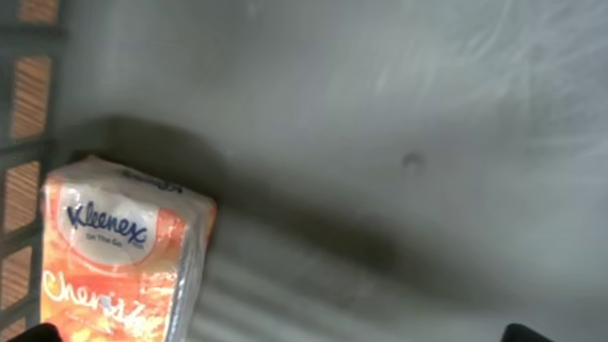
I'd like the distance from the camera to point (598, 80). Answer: 12.3 centimeters
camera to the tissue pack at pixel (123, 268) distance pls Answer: 13.7 centimeters
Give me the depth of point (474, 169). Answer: 13.6 centimeters
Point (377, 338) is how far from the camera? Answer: 16.1 centimeters
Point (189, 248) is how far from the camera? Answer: 13.7 centimeters
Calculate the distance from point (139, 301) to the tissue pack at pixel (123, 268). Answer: 1.3 centimeters
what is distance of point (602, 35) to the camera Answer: 12.0 centimeters
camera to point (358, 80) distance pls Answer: 13.5 centimeters
